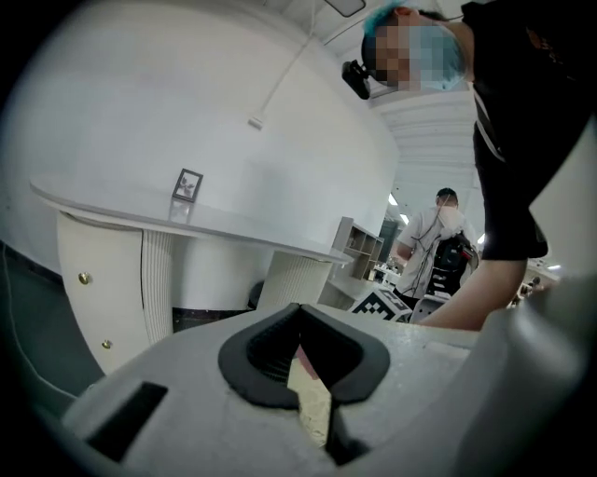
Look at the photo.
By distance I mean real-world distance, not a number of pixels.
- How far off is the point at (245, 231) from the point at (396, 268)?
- 4.23 meters
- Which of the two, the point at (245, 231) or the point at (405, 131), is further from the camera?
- the point at (405, 131)
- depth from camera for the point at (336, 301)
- 1.17 meters
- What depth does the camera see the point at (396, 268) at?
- 3.34 meters
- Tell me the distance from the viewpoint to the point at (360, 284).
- 1.44 meters
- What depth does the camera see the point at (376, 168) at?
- 1.52 meters
